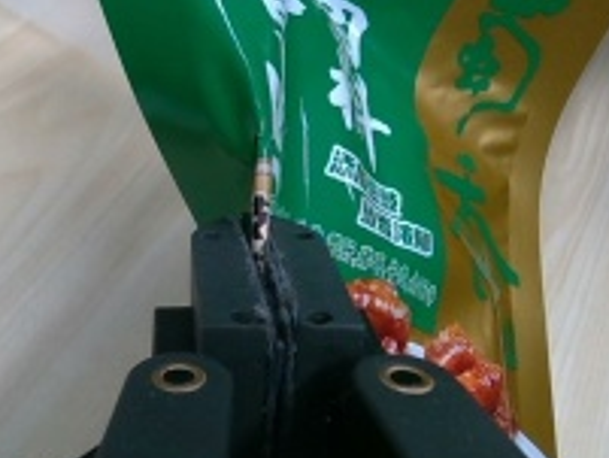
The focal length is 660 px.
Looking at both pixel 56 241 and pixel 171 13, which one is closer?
pixel 171 13

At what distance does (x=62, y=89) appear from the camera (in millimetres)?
241

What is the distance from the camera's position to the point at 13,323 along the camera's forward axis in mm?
180

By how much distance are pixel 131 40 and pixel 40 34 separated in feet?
0.507

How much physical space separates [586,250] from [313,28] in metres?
0.175

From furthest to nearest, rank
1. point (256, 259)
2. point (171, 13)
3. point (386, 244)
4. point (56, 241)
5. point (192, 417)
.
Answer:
point (56, 241) > point (386, 244) > point (171, 13) > point (256, 259) > point (192, 417)

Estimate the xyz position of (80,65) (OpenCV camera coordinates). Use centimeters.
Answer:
(-8.9, -6.5, 25.2)

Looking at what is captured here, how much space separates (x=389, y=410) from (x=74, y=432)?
12.7cm

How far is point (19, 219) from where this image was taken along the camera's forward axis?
201mm

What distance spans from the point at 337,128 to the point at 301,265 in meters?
0.067

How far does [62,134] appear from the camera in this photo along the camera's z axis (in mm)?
228

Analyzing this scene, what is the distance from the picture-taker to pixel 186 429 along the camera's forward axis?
0.062m

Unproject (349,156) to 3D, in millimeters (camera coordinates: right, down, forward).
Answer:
(10, -17, 158)

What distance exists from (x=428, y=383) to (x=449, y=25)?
12.7 centimetres

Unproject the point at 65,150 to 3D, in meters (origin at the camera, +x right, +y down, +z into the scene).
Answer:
(-0.085, -0.028, 0.224)

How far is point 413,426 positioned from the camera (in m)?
0.067

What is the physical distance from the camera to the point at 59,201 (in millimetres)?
210

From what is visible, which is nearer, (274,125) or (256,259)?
(256,259)

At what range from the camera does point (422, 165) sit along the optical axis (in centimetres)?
17.8

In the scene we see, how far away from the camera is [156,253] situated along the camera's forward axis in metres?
0.211

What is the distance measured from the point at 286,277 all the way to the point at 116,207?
0.140m

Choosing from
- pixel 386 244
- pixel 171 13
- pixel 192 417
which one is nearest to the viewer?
pixel 192 417
